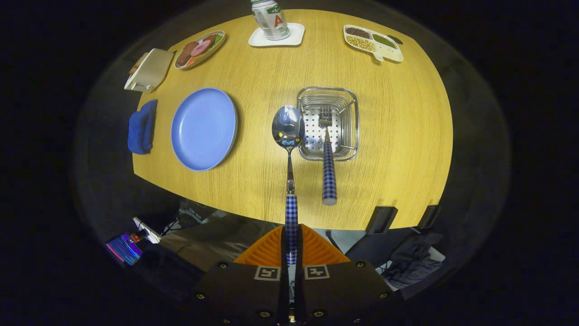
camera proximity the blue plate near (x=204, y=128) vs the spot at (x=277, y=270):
the spot at (x=277, y=270)
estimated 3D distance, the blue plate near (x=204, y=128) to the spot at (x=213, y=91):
4.0 inches
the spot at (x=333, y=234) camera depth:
40.1 inches
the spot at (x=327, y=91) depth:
9.6 inches
